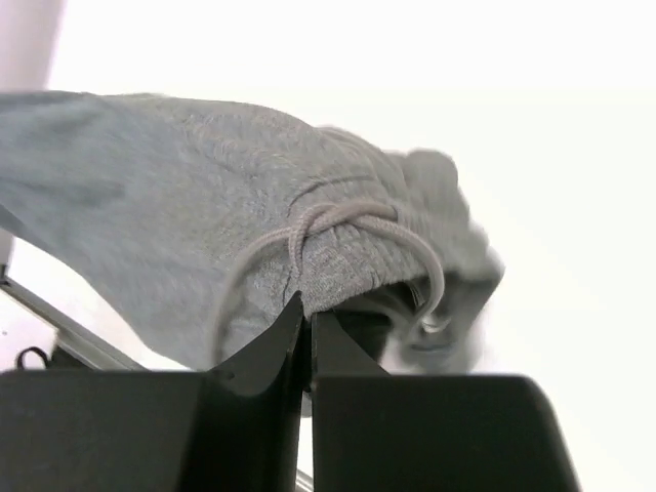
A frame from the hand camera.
Locate a drawstring with one point. column 338, row 220
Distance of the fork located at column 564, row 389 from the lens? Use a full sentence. I'd need a view that shows the fork, and this one doesn't.
